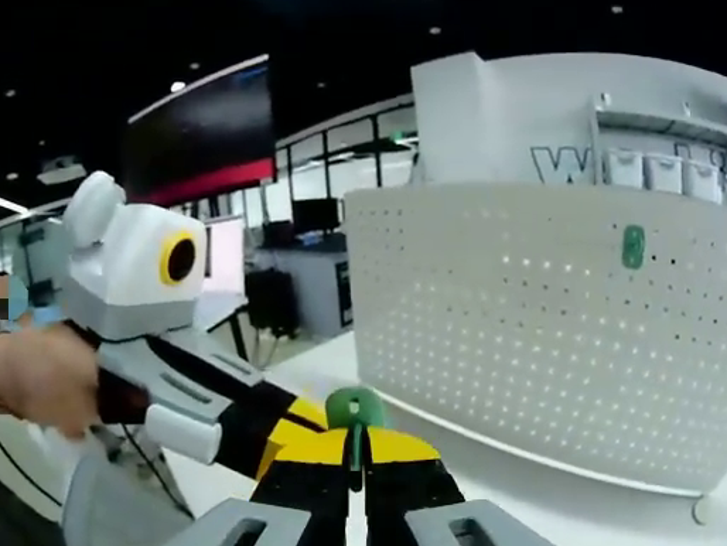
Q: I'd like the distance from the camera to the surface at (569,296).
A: about 10.9 inches
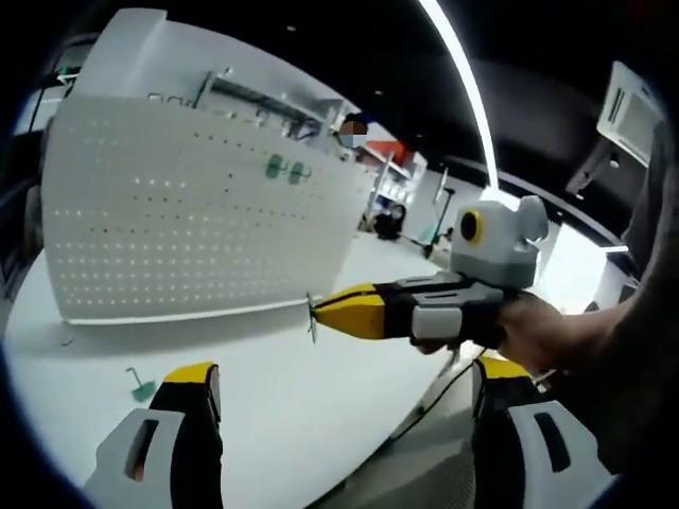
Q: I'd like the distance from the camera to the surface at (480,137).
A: about 118.1 inches
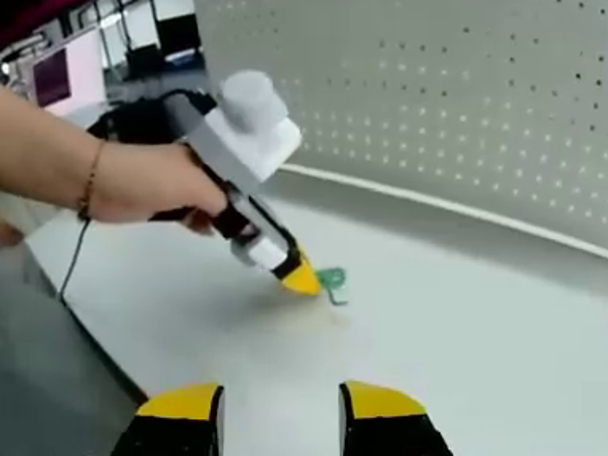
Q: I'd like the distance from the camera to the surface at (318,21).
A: about 14.8 inches
